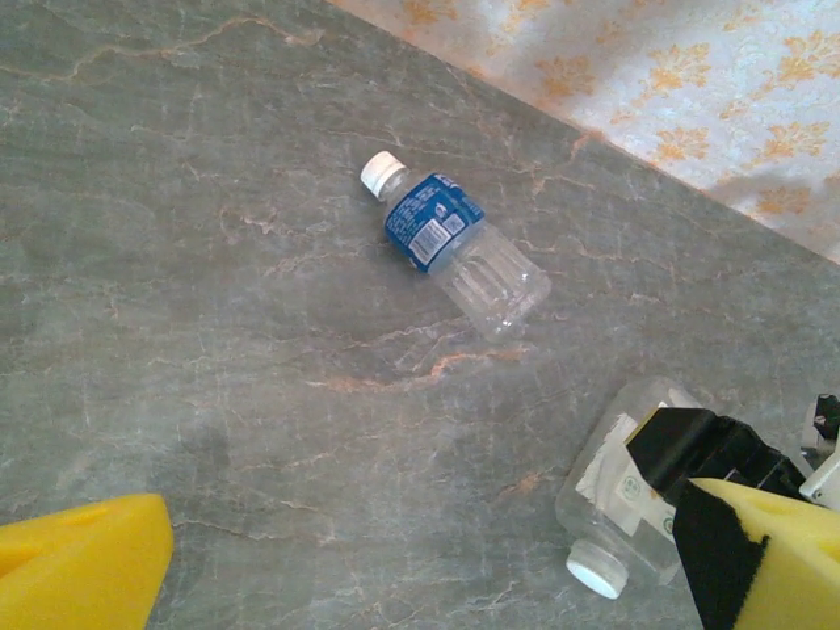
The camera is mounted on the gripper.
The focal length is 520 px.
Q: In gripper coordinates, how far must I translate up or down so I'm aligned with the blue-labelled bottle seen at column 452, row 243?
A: Shift 37 millimeters down.
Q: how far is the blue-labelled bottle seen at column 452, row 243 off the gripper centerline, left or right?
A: Approximately 21 millimeters to the right.
